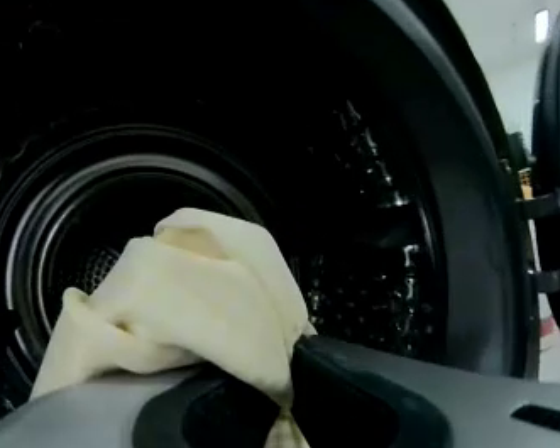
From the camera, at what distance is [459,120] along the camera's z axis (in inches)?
5.85

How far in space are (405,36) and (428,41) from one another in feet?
0.06

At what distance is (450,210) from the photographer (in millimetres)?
207

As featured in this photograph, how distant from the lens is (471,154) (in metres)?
0.16

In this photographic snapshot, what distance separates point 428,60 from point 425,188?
13.1cm

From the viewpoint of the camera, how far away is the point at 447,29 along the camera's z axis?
0.13 m

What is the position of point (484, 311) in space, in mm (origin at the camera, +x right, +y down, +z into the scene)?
(187, 83, 196)

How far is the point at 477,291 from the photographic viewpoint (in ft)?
0.66

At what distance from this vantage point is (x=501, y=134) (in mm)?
168

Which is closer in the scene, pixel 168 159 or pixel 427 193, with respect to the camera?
pixel 427 193

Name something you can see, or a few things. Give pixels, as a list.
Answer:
- cloth (183, 301)

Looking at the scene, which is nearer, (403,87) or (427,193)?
(403,87)

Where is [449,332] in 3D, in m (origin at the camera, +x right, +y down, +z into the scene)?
(0.175, 0.114, 0.231)

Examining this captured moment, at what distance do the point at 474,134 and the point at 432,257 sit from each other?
142 mm

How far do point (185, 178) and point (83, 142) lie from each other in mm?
196

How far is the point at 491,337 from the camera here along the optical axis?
188 millimetres

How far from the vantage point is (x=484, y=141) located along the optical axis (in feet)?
0.50
